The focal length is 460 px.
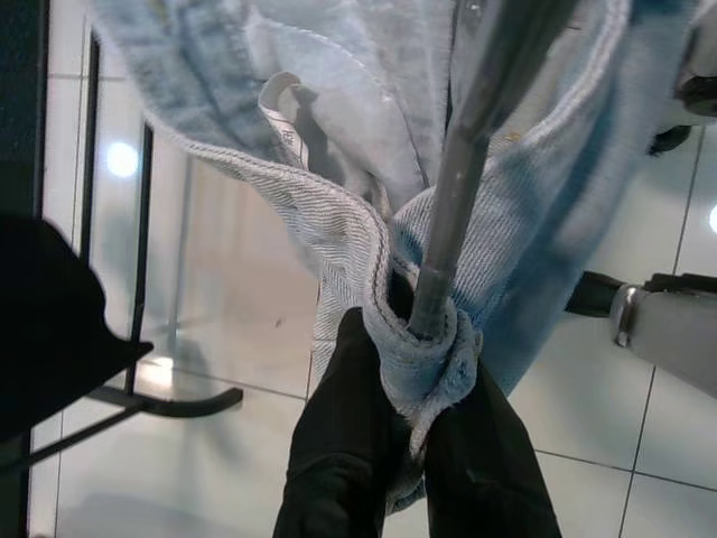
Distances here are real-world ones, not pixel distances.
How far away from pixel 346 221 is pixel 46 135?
1035 mm

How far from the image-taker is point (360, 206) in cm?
8.2

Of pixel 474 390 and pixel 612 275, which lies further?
pixel 612 275

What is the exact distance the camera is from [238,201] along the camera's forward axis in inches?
31.11

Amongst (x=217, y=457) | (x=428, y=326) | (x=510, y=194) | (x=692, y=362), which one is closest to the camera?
(x=428, y=326)

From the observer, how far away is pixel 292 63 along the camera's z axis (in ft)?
0.477

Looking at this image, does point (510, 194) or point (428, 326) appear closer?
point (428, 326)

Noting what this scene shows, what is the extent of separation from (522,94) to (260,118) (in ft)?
0.313

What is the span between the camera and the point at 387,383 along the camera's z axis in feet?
0.220

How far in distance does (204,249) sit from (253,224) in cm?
11.0

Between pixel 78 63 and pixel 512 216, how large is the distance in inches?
40.07

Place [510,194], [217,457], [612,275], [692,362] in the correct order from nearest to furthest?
[510,194] < [692,362] < [612,275] < [217,457]

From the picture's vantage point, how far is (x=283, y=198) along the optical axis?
0.094 metres

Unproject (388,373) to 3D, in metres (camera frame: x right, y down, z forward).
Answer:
(0.004, 0.016, 0.066)

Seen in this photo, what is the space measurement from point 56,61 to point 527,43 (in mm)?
1066

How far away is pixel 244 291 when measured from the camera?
0.800 metres

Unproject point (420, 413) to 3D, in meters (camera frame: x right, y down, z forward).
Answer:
(0.009, 0.022, 0.067)

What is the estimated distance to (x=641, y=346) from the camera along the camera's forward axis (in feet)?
1.377

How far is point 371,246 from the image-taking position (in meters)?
0.077

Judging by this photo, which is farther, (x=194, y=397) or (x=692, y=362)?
(x=194, y=397)

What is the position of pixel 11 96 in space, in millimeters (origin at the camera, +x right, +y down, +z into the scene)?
(-684, -330, 885)

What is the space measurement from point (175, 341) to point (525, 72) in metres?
0.884

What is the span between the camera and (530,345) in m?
0.115
